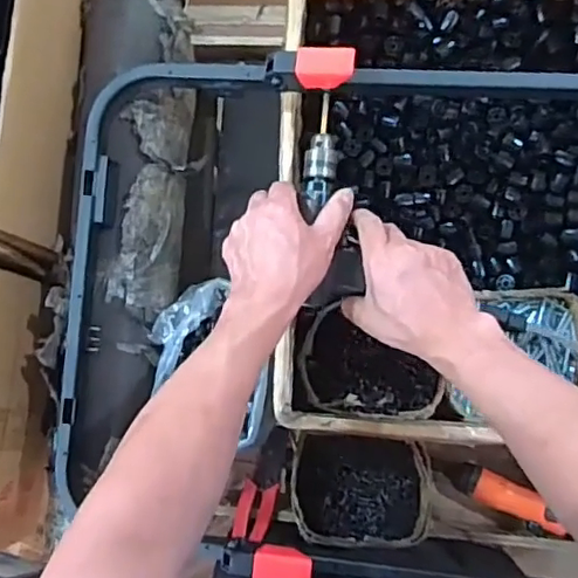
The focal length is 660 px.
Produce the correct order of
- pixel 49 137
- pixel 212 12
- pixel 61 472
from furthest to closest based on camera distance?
pixel 212 12, pixel 49 137, pixel 61 472

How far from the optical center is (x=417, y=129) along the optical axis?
0.805 m

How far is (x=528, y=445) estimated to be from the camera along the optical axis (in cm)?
50.3

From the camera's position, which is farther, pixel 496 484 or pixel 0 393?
pixel 496 484

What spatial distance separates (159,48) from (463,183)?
38.3cm

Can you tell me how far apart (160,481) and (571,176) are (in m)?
0.574

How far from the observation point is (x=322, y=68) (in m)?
0.639

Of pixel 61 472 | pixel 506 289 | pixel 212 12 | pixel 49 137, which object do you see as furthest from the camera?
pixel 212 12

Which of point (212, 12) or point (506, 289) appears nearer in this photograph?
point (506, 289)

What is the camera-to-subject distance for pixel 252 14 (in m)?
0.951

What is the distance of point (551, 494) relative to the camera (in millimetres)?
485

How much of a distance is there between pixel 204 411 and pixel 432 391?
336 millimetres

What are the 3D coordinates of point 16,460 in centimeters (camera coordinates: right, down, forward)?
(-32.5, 20.4, 75.8)

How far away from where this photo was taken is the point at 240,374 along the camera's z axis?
540 mm

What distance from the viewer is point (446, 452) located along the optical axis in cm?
89.4

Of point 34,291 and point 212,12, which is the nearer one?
point 34,291

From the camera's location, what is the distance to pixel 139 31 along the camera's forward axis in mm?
734

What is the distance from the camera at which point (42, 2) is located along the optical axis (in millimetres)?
669

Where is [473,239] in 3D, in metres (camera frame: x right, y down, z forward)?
(0.219, -0.058, 0.808)

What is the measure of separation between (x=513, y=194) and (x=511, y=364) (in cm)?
31.1

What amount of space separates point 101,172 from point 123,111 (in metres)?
0.073

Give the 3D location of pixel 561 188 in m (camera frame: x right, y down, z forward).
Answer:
(0.304, -0.111, 0.769)

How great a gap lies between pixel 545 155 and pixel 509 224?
0.084m
